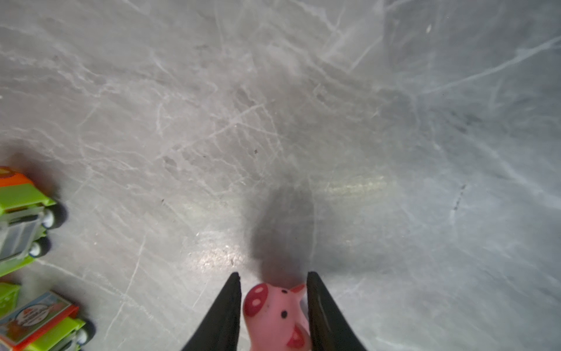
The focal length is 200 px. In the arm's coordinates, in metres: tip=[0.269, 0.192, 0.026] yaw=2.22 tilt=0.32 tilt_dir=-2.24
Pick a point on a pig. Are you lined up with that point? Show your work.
Pig: at (276, 316)
Spot straight below the gripper: (275, 283)
Error right in the picture ≈ 0.002 m
Error up in the picture ≈ -0.008 m
Picture right, in the arm's axes = (cos(yaw), sin(yaw)) = (cos(2.22), sin(2.22)) = (-0.605, 0.797)
Picture up, in the arm's axes = (-sin(yaw), cos(yaw)) = (-0.797, -0.605)
Move = error right · picture right + error up · picture up = 0.002 · (-0.605, 0.797) + (-0.008) · (-0.797, -0.605) = (0.005, 0.006) m
Target = tip + move = (0.269, 0.192) + (0.005, 0.006) = (0.274, 0.198) m
Distance to move = √(0.005² + 0.006²) = 0.008 m
Lined up (within 0.02 m)? 0.008 < 0.02, so yes
